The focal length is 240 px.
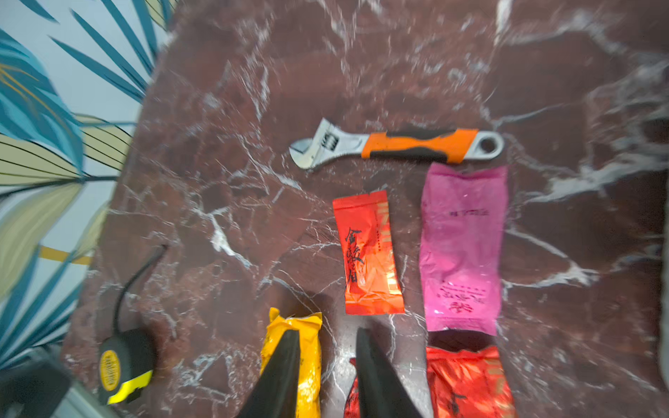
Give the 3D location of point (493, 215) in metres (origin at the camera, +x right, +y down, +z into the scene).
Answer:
(0.113, 0.004, 0.174)

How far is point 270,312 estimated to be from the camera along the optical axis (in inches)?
9.26

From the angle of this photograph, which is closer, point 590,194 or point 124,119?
point 590,194

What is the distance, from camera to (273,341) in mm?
224

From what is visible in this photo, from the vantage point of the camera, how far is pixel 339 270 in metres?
0.250

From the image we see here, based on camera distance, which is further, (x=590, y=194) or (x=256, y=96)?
(x=256, y=96)

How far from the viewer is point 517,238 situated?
21.0cm

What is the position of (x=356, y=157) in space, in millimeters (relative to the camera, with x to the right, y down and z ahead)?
(24, -52, 258)

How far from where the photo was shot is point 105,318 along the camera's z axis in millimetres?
333

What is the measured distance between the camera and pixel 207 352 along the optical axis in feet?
0.919

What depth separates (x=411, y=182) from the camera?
0.240 metres

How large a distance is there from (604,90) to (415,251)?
0.647 feet

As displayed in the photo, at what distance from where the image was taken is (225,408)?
0.266m

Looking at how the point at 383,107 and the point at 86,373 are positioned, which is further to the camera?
the point at 86,373

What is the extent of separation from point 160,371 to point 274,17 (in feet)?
1.484

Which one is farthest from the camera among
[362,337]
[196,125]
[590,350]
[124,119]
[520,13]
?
[124,119]

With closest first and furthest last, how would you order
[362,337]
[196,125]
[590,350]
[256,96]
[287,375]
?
[287,375]
[362,337]
[590,350]
[256,96]
[196,125]

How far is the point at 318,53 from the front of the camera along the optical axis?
28.7cm

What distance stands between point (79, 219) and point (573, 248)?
64.7 cm

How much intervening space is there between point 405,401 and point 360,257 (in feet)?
0.566

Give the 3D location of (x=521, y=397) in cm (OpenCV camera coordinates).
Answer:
(14.8, 13.9, 19.7)

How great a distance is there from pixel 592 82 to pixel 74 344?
685 millimetres

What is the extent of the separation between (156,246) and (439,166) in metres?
0.364
